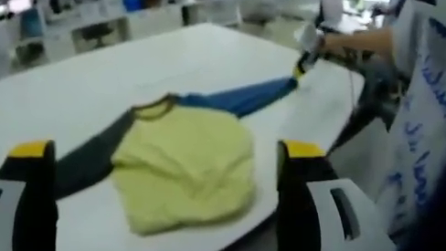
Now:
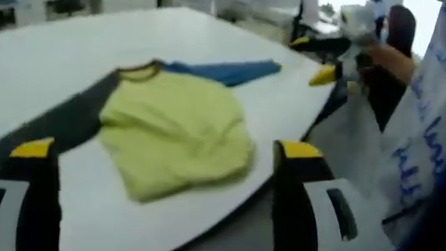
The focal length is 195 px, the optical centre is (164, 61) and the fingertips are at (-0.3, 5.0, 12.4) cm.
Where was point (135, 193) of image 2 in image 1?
[136, 228]
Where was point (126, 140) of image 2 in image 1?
[134, 180]
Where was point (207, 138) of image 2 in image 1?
[208, 179]
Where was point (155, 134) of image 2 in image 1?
[161, 175]
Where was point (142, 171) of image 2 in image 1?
[144, 209]
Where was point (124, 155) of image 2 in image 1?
[130, 195]
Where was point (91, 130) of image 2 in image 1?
[104, 171]
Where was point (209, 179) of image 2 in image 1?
[203, 220]
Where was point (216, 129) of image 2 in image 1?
[218, 169]
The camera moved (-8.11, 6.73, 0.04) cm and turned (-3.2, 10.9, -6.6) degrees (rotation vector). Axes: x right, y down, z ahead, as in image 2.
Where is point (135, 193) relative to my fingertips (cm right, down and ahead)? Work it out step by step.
In image 1: (136, 228)
Lens distortion: too large to triangulate
Estimated depth ≈ 23.2 cm
Right of the camera ≈ -4.2 cm
Down from the camera ≈ 19.1 cm
From the fingertips = (right, down, depth) − fingertips = (-4.2, 19.1, 23.2) − (-0.3, 5.0, 12.4) = (-3.9, 14.1, 10.8) cm
Between the fingers? no
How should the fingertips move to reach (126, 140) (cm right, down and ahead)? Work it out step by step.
In image 1: (134, 180)
Lens distortion: too large to triangulate
Estimated depth ≈ 32.6 cm
Right of the camera ≈ -6.8 cm
Down from the camera ≈ 14.1 cm
From the fingertips = (right, down, depth) − fingertips = (-6.8, 14.1, 32.6) − (-0.3, 5.0, 12.4) = (-6.5, 9.1, 20.2) cm
Between the fingers? no
